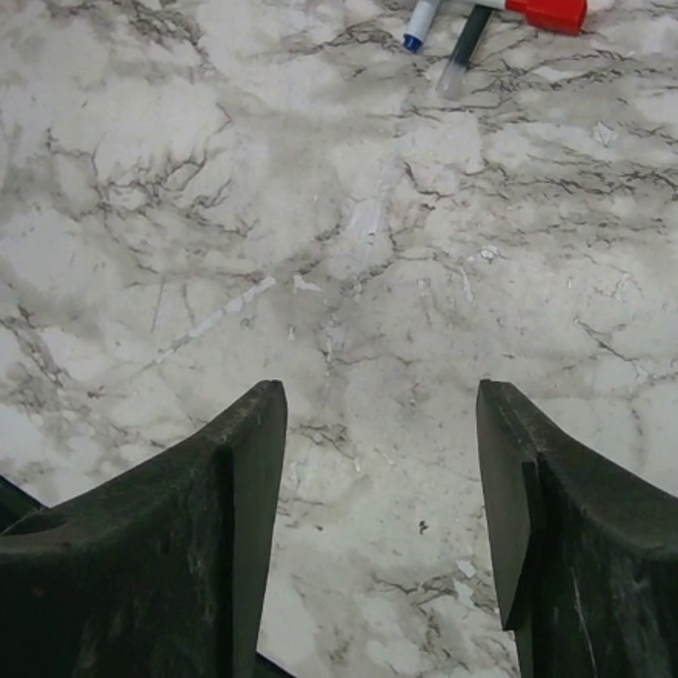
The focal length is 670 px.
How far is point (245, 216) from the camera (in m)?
0.357
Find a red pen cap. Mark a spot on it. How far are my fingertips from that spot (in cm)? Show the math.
Where the fingertips would meet: pixel (383, 396), depth ≈ 14.9 cm
Red pen cap: pixel (551, 8), depth ≈ 28.0 cm
Ahead = object depth - fingertip depth = 28.0 - 14.9 = 13.1 cm
Right of the fingertips ≈ 6.5 cm
Down from the fingertips ≈ -14.7 cm
Distance = √(ahead² + right² + down²) = √(13.1² + 6.5² + (-14.7)²) = 20.7 cm
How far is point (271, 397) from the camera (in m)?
0.131
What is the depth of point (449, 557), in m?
0.282
